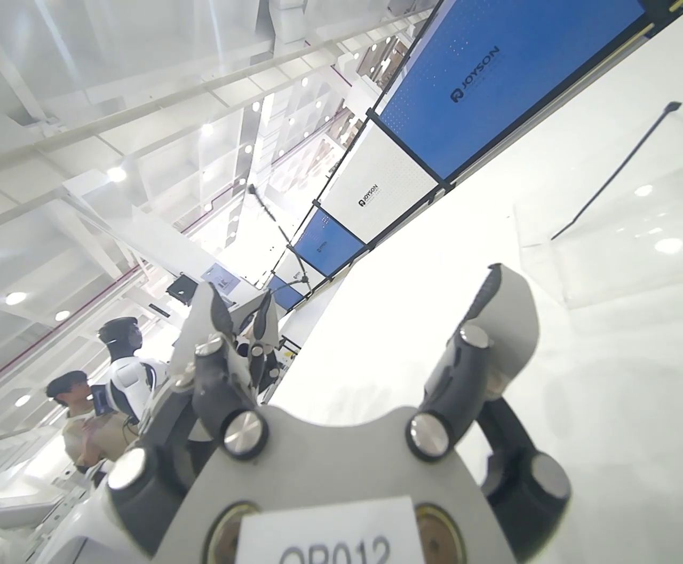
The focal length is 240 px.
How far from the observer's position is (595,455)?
0.354ft

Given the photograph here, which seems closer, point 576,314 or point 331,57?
point 576,314

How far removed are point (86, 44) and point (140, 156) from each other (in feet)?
3.78

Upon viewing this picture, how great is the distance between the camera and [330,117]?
18.753ft

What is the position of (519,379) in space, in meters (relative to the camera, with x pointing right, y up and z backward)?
(0.108, -0.076, -0.158)

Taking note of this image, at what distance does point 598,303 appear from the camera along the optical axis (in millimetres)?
150

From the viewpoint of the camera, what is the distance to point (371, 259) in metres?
0.69

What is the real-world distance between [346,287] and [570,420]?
60.3cm

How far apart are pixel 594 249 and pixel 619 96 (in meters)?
0.23

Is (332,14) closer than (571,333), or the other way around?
(571,333)

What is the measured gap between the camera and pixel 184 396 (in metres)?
0.07

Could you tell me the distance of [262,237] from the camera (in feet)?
17.19

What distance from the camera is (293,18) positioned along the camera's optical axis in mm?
3903

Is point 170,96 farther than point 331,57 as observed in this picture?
No

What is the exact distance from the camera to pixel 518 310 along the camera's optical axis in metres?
0.08

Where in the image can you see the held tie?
(277,224)

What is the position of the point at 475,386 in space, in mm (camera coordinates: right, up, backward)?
(33, -34, -66)

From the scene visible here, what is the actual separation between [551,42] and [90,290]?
665.1 centimetres
